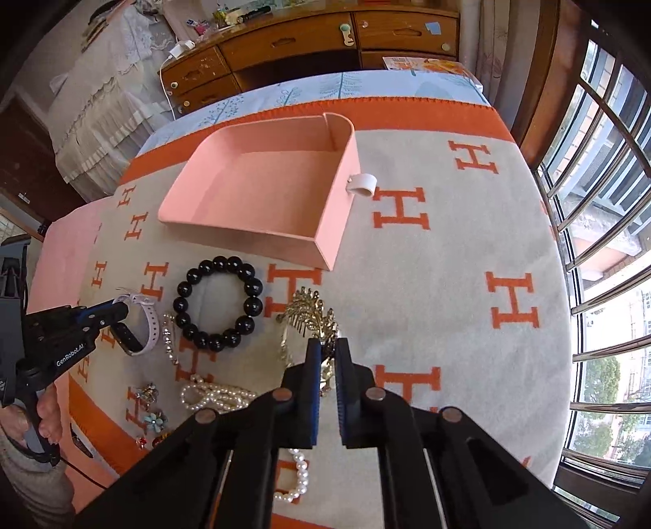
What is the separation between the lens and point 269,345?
0.599 feet

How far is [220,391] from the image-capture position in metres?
0.18

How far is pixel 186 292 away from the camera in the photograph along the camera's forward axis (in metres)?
0.21

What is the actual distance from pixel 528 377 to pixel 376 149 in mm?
248

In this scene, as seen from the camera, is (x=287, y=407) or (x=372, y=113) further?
(x=372, y=113)

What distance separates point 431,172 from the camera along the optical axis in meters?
0.20

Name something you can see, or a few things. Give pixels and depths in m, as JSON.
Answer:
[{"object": "gold comb", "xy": [313, 315], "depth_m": 0.154}]

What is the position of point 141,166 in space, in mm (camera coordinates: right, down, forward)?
(-361, -222, 347)

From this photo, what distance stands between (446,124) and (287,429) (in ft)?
1.03

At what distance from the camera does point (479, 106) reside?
226 millimetres

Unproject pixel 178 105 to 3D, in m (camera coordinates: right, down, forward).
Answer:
(-0.701, -0.830, 0.802)

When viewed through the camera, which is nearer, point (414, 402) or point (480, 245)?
point (414, 402)

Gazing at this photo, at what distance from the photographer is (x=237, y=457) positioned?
50 mm

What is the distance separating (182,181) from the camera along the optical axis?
21.8 centimetres

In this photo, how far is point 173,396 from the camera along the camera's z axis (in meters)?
0.18

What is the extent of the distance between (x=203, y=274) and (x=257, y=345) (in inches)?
3.41

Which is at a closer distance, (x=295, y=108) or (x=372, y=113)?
(x=372, y=113)

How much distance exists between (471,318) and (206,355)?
215 millimetres
